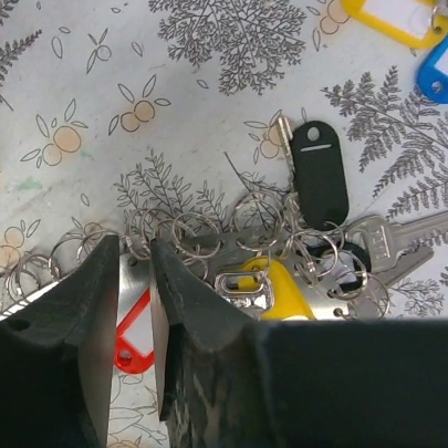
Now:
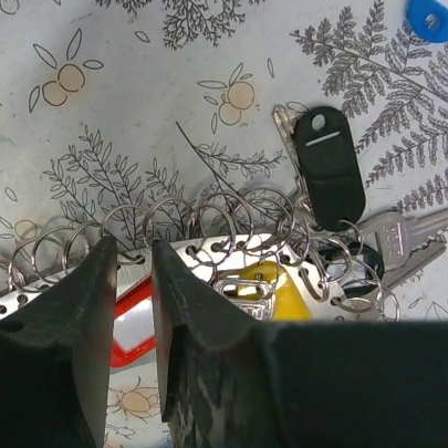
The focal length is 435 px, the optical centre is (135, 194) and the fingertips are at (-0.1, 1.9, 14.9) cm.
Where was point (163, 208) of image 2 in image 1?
[208, 224]
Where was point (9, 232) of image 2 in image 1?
[79, 232]
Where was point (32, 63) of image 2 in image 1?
[115, 98]
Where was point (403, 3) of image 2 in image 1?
[413, 72]
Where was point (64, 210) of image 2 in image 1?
[126, 217]
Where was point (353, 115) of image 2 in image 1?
[373, 158]
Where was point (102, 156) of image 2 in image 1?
[162, 175]
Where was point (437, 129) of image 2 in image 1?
out of view
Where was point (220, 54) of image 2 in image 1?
[263, 102]
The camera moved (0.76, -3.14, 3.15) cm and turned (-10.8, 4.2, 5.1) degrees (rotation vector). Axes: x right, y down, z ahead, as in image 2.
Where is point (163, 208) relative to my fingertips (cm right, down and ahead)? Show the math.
Same point in image 1: (208, 224)
Lens distortion: small
With the camera's turn undone = (208, 224) rotated by (10.8, -4.2, -5.1) degrees = (175, 137)
Shift in y = 137 − 208 = -71 px
Pixels from centre = 137 − 194 = -57 px
Depth = (focal length × move down − pixels from centre × move ahead) / shift = (435 × (-3.14) − (-57) × 3.15) / (-71) = (-1365.9 − (-179.55)) / (-71) = -1186.35 / (-71) = 16.7 cm
Right of the camera = (x − centre x) × depth / focal length = (163 − 135) × 16.7 / 435 = 1.1 cm
Down from the camera = (y − centre y) × depth / focal length = (208 − 194) × 16.7 / 435 = 0.5 cm
From the fingertips = (right, down, depth) − fingertips = (1.1, 0.5, 16.7) − (-0.1, 1.9, 14.9) = (1.2, -1.4, 1.8) cm
Would the fingertips close on that exact spot? no
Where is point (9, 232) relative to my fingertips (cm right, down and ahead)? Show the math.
Same point in image 1: (79, 232)
Lens distortion: small
With the camera's turn undone = (79, 232) rotated by (10.8, -4.2, -5.1) degrees = (46, 156)
Shift in y = 156 − 232 = -76 px
Pixels from centre = 156 − 194 = -38 px
Depth = (focal length × move down − pixels from centre × move ahead) / shift = (435 × (-3.14) − (-38) × 3.15) / (-76) = (-1365.9 − (-119.7)) / (-76) = -1246.2 / (-76) = 16.4 cm
Right of the camera = (x − centre x) × depth / focal length = (9 − 135) × 16.4 / 435 = -4.8 cm
Down from the camera = (y − centre y) × depth / focal length = (232 − 194) × 16.4 / 435 = 1.4 cm
From the fingertips = (right, down, depth) − fingertips = (-4.8, 1.4, 16.4) − (-0.1, 1.9, 14.9) = (-4.7, -0.5, 1.5) cm
Would the fingertips close on that exact spot? maybe
